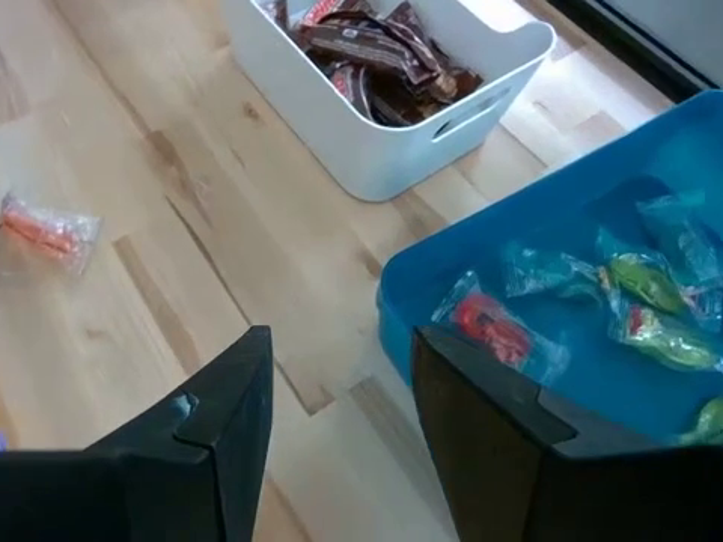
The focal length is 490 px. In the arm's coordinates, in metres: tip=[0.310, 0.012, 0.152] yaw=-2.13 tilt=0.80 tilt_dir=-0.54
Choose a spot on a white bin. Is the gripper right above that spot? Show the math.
White bin: at (433, 128)
Going straight down, the gripper lands at: (336, 438)
Offset right in the image ≈ 0.054 m
Offset up in the image ≈ 0.148 m
Image right, in the arm's axes = (cos(yaw), sin(yaw)) = (cos(-2.13), sin(-2.13)) = (-0.531, -0.848)
Image up, in the arm's axes = (-sin(yaw), cos(yaw)) = (0.848, -0.531)
Move = offset right · image right + offset up · image up = 0.054 · (-0.531, -0.848) + 0.148 · (0.848, -0.531) = (0.097, -0.124) m
New position = tip + move = (0.310, 0.012) + (0.097, -0.124) = (0.407, -0.112) m
Length of the move = √(0.097² + (-0.124)²) = 0.157 m
Lined up (within 0.02 m)? 0.157 ≥ 0.02, so no
